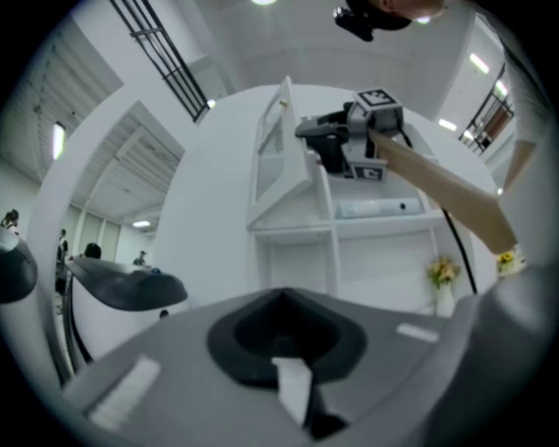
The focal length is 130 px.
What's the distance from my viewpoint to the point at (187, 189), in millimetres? 960 millimetres
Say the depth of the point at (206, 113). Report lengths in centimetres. 160.2 centimetres
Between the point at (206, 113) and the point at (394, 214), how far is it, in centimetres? 267.5 centimetres
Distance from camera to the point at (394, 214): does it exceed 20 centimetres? Yes
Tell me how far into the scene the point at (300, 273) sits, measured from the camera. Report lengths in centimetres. 58.1 centimetres
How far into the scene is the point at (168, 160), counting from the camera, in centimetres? 157.6 centimetres
